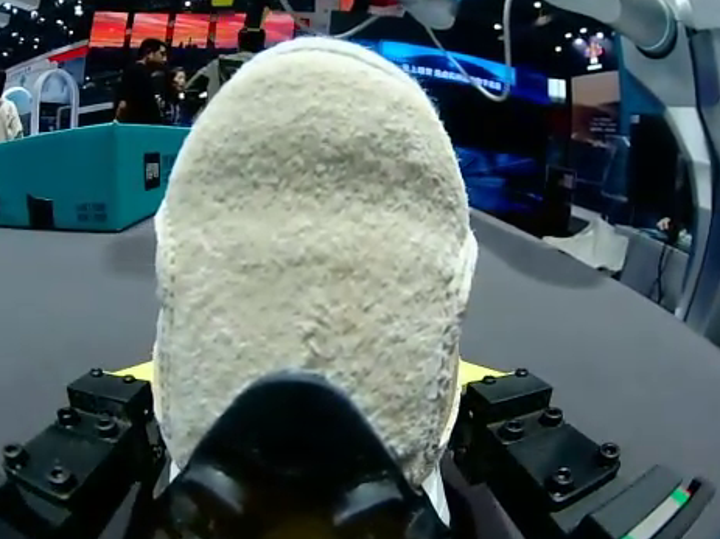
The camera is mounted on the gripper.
[request] Is the surface at column 136, row 390 in front of the surface at column 571, row 210, as seen from the camera? True or false?
[reply] true
[request] Estimate the real-world distance between the surface at column 136, row 390 and the surface at column 98, row 280. Use centimetres.
[reply] 22.0 cm
[request] Check: the surface at column 255, row 194 nearer than 10 cm to camera? True or false?
[reply] true
[request] Quick one: depth of the surface at column 98, row 280, in centimetres?
[reply] 21.2 cm
